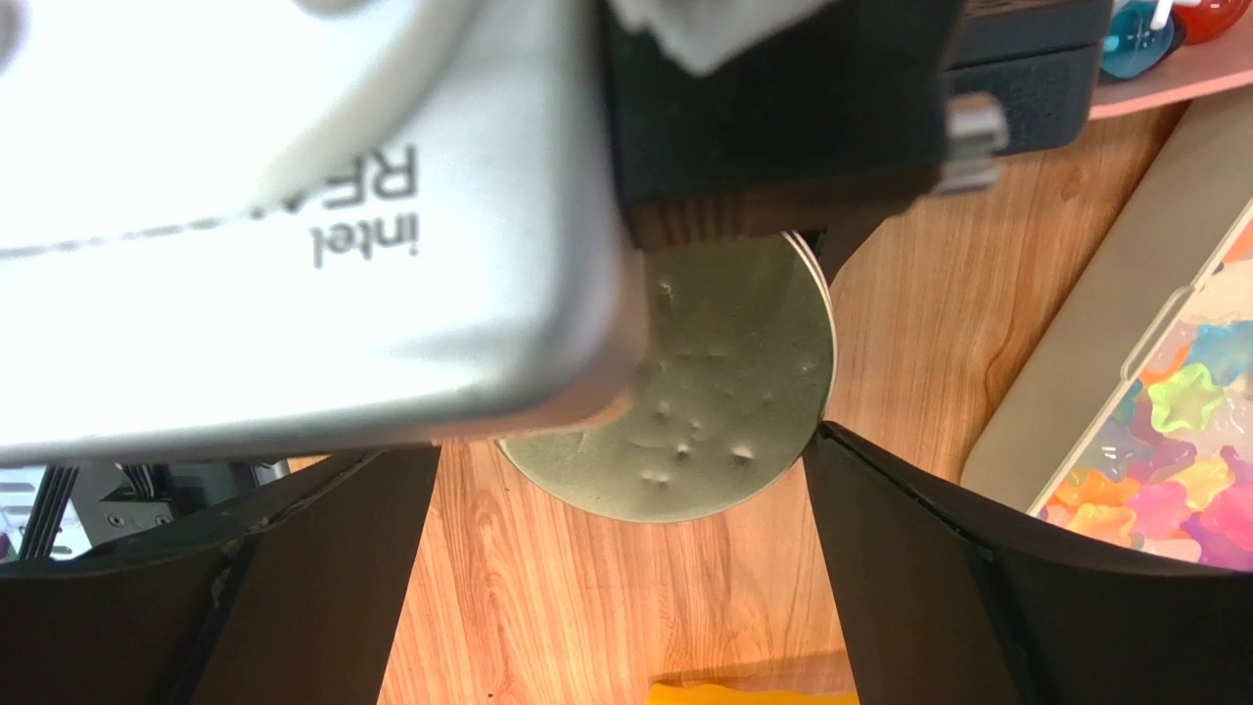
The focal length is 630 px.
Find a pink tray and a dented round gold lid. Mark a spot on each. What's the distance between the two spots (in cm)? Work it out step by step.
Pink tray: pixel (1207, 70), depth ≈ 14.0 cm
Dented round gold lid: pixel (711, 434), depth ≈ 14.1 cm
Gap across the image ≈ 13.8 cm
Depth gap = 14.1 - 14.0 = 0.1 cm
Total distance = sqrt(gap across the image^2 + depth gap^2) = sqrt(13.8^2 + 0.1^2) = 13.8 cm
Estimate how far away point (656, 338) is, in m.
0.134
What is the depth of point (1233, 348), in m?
0.180
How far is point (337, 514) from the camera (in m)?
0.099
